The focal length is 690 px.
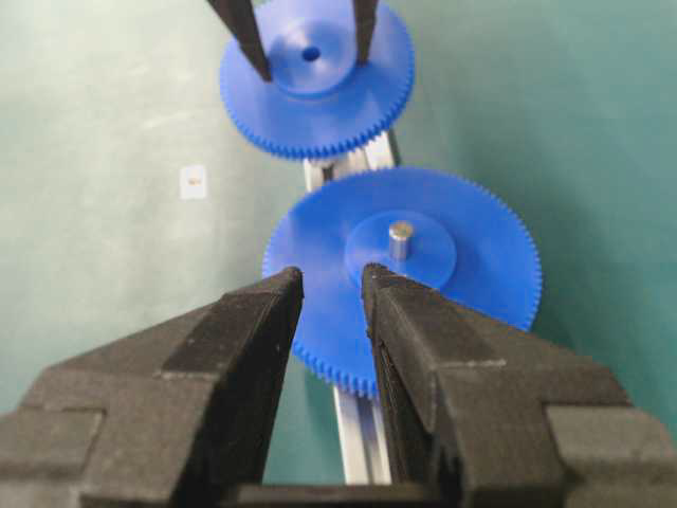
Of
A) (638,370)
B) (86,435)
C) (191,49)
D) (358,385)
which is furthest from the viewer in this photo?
(191,49)

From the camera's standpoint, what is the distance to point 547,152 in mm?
490

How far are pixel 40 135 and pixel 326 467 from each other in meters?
0.35

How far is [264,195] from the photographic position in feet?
1.59

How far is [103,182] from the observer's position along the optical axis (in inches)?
19.80

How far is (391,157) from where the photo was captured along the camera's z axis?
18.81 inches

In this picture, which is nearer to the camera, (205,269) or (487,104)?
(205,269)

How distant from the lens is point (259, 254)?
1.483 feet

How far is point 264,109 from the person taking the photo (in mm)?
362

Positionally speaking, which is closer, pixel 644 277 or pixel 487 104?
pixel 644 277

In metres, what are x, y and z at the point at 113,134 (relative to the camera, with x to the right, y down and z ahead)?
(-0.172, -0.100, 0.534)

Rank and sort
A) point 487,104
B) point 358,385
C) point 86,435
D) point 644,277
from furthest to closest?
point 487,104 → point 644,277 → point 358,385 → point 86,435

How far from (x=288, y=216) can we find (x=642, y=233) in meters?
0.23

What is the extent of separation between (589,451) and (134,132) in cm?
51.3

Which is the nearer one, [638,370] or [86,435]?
[86,435]

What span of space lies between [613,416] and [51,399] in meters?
0.06

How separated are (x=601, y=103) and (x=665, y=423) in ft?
0.85

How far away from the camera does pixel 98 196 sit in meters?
0.49

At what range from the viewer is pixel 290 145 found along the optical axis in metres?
0.35

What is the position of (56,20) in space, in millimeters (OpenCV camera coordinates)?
(-258, -226, 638)

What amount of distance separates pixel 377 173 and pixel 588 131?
187 millimetres

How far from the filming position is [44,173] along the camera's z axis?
513 mm

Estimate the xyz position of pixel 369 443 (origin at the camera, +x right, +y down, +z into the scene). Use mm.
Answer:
(18, 93, 355)
